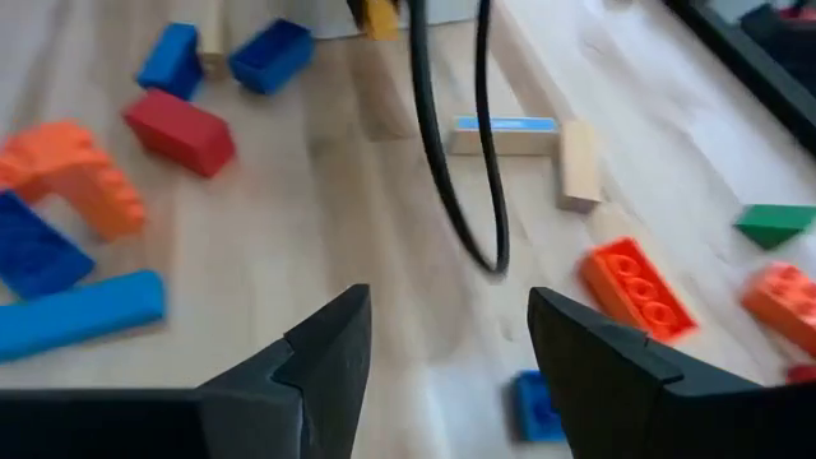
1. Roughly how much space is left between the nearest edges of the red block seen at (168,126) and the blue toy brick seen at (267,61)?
Roughly 52 mm.
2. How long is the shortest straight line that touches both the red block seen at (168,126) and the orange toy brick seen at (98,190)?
Roughly 33 mm.
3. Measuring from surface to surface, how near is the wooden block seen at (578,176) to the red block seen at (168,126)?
Roughly 220 mm.
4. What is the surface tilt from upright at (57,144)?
Roughly 89°.
